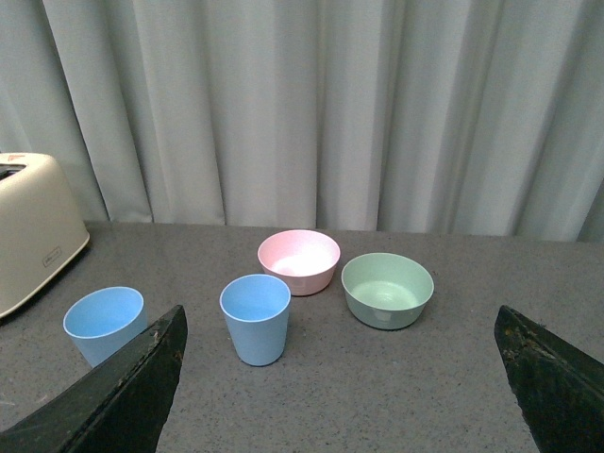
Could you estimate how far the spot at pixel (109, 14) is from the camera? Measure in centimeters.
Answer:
roughly 54.7 cm
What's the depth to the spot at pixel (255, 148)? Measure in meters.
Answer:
roughly 0.629 m
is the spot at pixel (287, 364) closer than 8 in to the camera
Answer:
no
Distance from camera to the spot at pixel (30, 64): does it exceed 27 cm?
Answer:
yes
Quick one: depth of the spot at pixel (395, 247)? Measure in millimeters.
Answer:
roughly 646 mm
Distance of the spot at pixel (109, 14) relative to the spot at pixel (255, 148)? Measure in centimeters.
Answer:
roughly 28.6 cm
